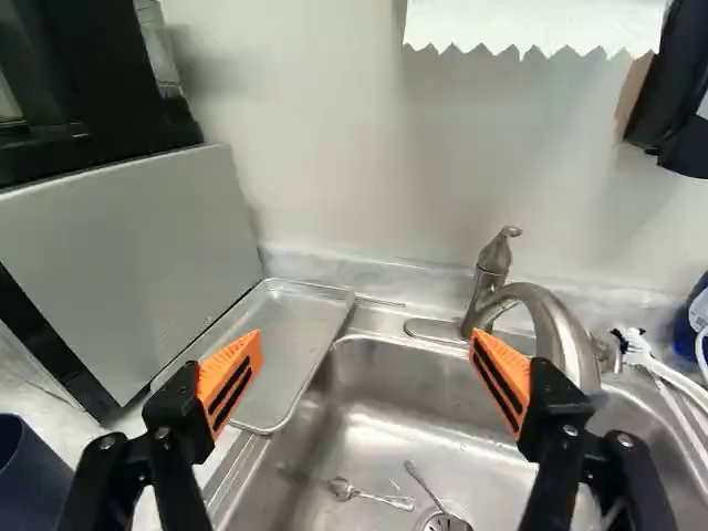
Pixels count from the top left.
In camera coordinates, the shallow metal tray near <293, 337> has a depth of 503 millimetres.
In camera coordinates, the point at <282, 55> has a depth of 434 millimetres.
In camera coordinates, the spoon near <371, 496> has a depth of 469 millimetres.
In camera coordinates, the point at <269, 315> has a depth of 561 millimetres.
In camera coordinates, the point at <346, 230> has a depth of 578 millimetres.
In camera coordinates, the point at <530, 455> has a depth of 116 millimetres.
